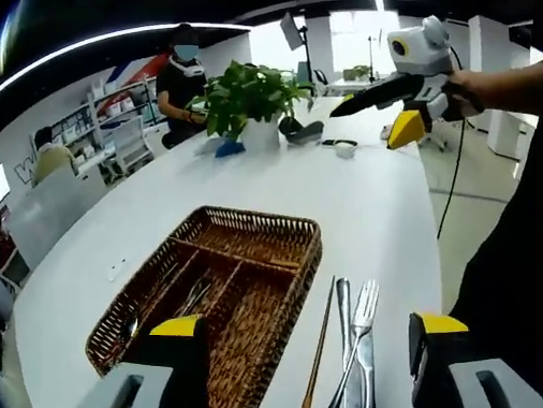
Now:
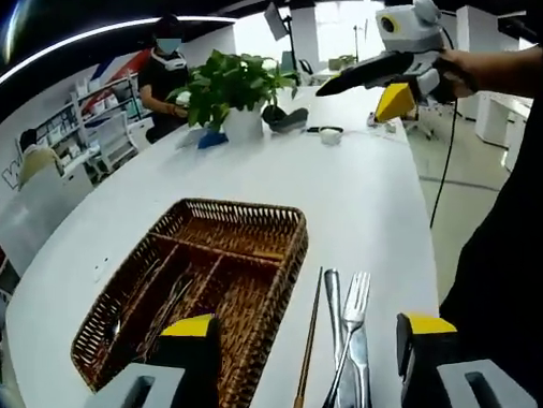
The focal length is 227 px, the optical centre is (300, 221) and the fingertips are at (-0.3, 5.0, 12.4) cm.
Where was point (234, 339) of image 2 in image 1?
[249, 340]
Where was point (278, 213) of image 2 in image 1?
[294, 223]
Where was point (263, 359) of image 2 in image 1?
[276, 358]
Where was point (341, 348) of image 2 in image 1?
[349, 351]
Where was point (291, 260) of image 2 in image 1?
[306, 268]
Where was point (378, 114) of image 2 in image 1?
[391, 139]
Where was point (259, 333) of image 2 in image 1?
[274, 334]
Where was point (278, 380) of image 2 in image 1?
[289, 379]
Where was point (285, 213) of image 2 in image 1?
[302, 224]
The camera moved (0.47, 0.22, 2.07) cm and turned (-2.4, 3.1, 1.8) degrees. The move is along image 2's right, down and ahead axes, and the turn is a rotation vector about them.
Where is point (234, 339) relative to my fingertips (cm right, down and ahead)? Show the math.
In image 1: (249, 340)
Lens distortion: too large to triangulate
Depth ≈ 22.7 cm
Right of the camera ≈ -7.6 cm
Down from the camera ≈ 13.6 cm
From the fingertips = (right, down, depth) − fingertips = (-7.6, 13.6, 22.7) − (-0.3, 5.0, 12.4) = (-7.3, 8.6, 10.3) cm
Between the fingers? no
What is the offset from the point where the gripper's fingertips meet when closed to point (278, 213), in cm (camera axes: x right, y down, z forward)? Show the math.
In image 1: (294, 223)
Lens distortion: small
Without the rotation = (294, 223) rotated by (2.4, -3.1, -1.8) degrees = (282, 214)
Parallax in x = 282 − 278 = 4 px, too small to triangulate
Depth ≈ 33.3 cm
Right of the camera = (x − centre x) × depth / focal length = (278 − 300) × 33.3 / 227 = -3.2 cm
Down from the camera = (y − centre y) × depth / focal length = (213 − 221) × 33.3 / 227 = -1.2 cm
From the fingertips = (right, down, depth) − fingertips = (-3.2, -1.2, 33.3) − (-0.3, 5.0, 12.4) = (-2.9, -6.2, 20.9) cm
Between the fingers? no
